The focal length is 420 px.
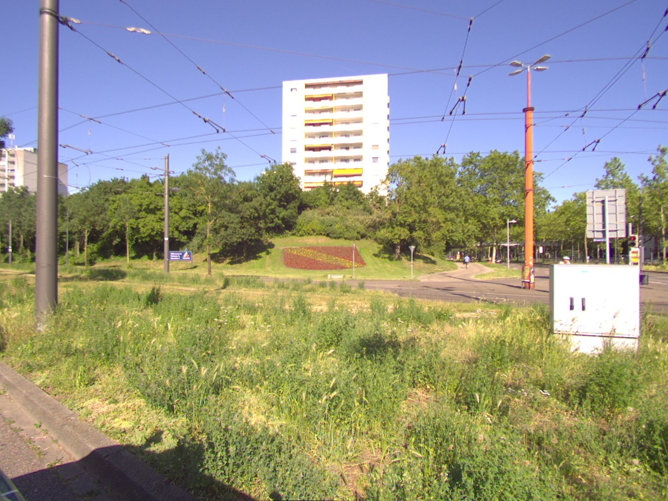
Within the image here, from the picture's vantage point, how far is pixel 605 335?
21.9ft

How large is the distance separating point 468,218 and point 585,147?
60.8 m

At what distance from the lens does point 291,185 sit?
5167cm

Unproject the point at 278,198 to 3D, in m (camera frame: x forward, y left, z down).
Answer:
(51.46, 6.99, -6.33)

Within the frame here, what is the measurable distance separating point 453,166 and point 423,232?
1347 inches

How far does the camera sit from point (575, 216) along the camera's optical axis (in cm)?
6807

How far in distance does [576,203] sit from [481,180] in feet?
53.2

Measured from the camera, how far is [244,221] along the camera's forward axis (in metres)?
45.2

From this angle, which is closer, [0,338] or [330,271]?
[0,338]

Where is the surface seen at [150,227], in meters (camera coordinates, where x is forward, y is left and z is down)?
(49.71, 22.57, -2.77)

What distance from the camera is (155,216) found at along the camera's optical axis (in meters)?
51.8

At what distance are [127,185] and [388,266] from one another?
43477mm

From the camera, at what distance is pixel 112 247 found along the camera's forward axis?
61.7 metres

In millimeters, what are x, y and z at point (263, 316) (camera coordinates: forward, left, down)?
(8784, 1508, 1370)

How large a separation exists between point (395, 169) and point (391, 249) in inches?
403

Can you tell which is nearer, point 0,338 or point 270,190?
point 0,338

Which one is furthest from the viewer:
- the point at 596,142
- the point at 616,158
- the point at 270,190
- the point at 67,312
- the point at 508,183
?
the point at 508,183

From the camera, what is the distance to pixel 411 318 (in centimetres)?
920

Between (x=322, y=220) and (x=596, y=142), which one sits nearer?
(x=596, y=142)

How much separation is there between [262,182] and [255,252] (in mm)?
8913

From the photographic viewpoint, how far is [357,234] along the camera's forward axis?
53.6m

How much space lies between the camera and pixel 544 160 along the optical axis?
79.6 feet

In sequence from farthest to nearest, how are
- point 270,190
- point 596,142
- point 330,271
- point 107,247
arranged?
point 107,247 → point 270,190 → point 330,271 → point 596,142
